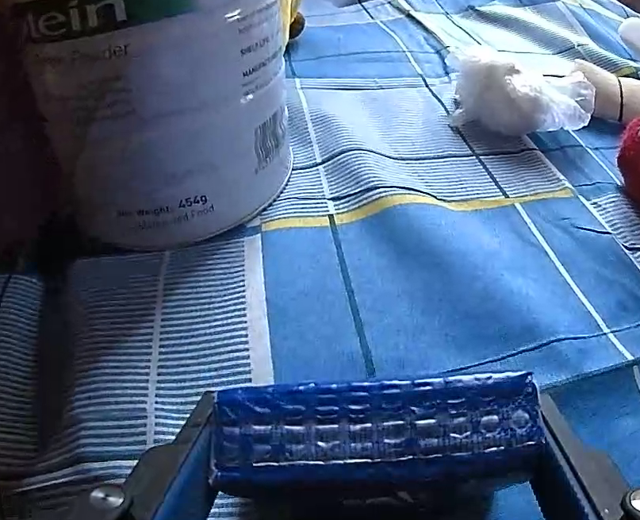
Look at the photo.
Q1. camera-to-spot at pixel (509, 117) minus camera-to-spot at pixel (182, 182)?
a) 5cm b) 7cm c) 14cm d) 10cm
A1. b)

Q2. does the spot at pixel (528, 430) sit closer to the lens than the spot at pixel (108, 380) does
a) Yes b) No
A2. a)

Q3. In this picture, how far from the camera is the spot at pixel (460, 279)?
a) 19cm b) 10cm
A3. a)

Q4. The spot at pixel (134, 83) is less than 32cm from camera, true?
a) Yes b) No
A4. a)

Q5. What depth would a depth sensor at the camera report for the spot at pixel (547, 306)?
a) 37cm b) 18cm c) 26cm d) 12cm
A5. b)

